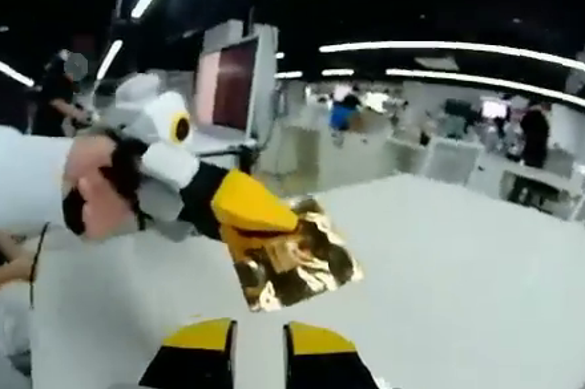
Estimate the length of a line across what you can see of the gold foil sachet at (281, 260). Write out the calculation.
Actual size ≈ 6.2 cm
Edge pixels: (240, 279), (339, 235)
Apparent size = √((339 − 240)² + (279 − 235)²) = 108 px
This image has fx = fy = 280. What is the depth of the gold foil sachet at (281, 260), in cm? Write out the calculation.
Distance from the camera = focal length × actual size / apparent size = 280 × 6.2 / 108 = 16.1 cm
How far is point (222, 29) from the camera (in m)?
3.883
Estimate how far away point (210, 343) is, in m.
0.086
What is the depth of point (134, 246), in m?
0.414
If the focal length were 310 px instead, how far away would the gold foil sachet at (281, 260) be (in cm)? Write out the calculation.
Distance from the camera = focal length × actual size / apparent size = 310 × 6.2 / 108 = 17.8 cm
